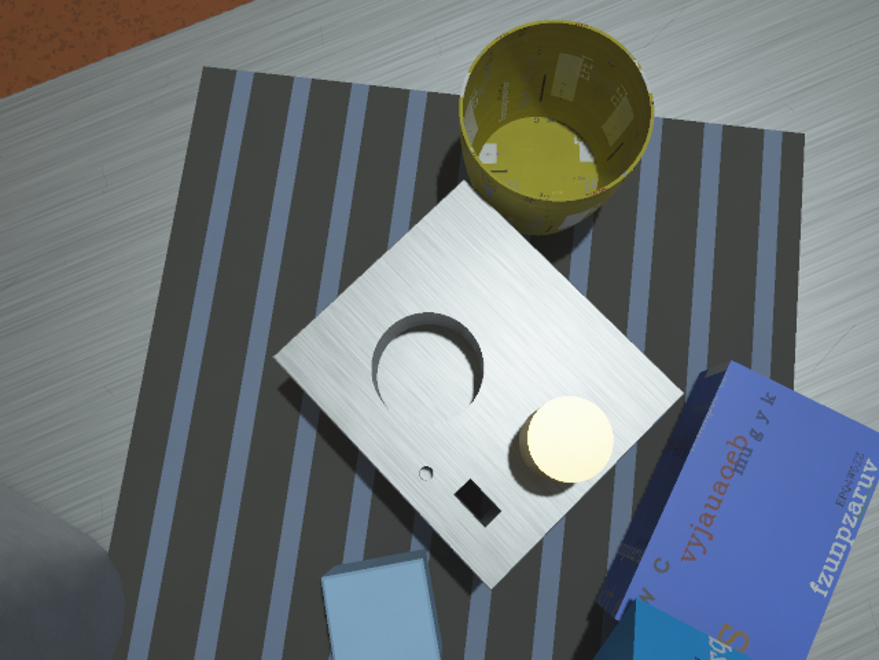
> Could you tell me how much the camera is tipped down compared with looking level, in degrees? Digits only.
80
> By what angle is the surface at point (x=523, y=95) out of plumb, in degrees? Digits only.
10
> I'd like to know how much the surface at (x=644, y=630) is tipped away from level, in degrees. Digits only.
56
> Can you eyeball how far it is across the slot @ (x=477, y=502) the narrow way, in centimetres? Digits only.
1
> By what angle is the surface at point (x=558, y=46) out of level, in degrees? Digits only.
87
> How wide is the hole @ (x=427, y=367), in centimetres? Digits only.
4
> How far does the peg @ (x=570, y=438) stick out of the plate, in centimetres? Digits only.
3
